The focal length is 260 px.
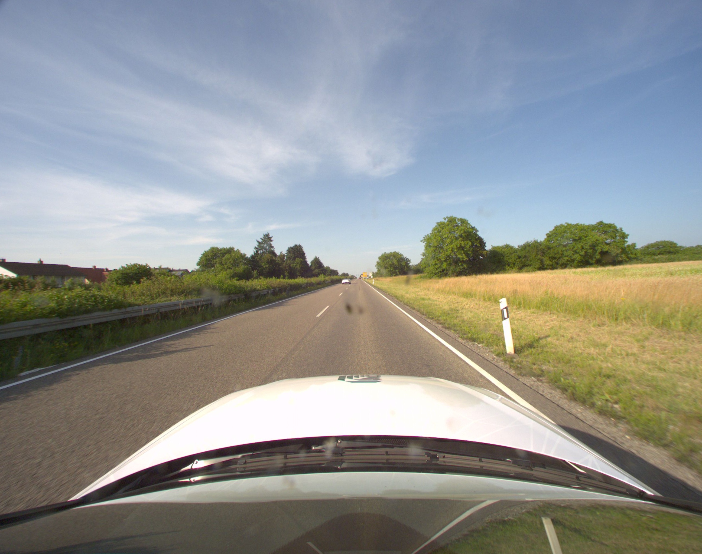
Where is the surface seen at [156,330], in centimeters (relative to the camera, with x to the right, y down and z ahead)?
(-587, 161, 773)

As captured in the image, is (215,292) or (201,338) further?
(215,292)

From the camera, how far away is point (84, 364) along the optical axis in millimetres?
4896

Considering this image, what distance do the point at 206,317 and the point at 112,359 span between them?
5.18m

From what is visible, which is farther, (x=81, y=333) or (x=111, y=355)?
(x=81, y=333)

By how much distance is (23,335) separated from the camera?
202 inches

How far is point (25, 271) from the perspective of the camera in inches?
1737

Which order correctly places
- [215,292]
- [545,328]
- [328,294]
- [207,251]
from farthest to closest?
1. [207,251]
2. [328,294]
3. [215,292]
4. [545,328]

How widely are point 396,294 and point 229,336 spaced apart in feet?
54.4

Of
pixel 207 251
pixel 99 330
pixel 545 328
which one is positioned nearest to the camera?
pixel 99 330

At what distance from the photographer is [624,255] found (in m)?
54.6

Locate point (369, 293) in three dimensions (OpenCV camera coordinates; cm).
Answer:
(121, 167, 2452)

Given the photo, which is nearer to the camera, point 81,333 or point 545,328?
point 81,333

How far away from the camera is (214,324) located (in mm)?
9168

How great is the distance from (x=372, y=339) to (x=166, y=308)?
7318mm

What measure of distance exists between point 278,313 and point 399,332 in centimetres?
637

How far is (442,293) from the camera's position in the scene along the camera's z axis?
2090cm

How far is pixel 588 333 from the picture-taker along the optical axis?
6708mm

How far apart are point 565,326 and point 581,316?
1.00 meters

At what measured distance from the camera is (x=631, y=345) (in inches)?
222

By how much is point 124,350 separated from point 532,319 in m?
11.6

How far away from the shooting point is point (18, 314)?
16.7ft

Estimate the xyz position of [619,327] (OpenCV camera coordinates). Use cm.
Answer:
(664, 129, 662)
